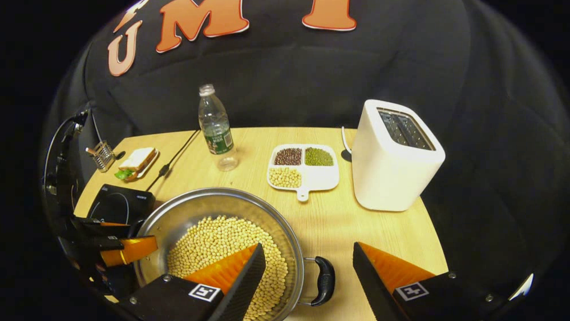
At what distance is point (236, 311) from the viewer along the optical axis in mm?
66

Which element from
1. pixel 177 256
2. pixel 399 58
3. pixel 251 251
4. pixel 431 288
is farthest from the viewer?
pixel 399 58

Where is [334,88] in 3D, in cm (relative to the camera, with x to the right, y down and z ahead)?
(17.5, -30.9, 64.3)

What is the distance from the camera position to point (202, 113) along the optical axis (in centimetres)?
35.8

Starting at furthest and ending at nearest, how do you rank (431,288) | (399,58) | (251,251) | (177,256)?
(399,58) > (177,256) > (251,251) > (431,288)

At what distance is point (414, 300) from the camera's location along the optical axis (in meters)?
0.043

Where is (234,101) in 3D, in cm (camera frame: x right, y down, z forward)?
(-19.7, -25.9, 67.8)

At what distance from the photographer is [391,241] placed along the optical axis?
0.918 feet

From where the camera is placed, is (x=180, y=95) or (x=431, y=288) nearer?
(x=431, y=288)

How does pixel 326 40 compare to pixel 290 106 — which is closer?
pixel 326 40

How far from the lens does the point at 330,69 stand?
591 mm

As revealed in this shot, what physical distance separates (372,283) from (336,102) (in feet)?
2.313

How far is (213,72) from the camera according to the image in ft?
1.933

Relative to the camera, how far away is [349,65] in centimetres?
57.2

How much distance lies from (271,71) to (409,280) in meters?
0.704

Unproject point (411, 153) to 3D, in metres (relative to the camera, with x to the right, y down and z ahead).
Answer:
(0.183, -0.018, 0.232)

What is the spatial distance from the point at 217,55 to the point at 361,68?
20.17 inches

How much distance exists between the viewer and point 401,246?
266mm

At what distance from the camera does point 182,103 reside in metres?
0.657

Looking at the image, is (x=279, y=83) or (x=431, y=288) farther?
(x=279, y=83)

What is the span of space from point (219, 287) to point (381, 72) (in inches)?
30.47

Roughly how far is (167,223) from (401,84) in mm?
850

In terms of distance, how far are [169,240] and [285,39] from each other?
2.328ft
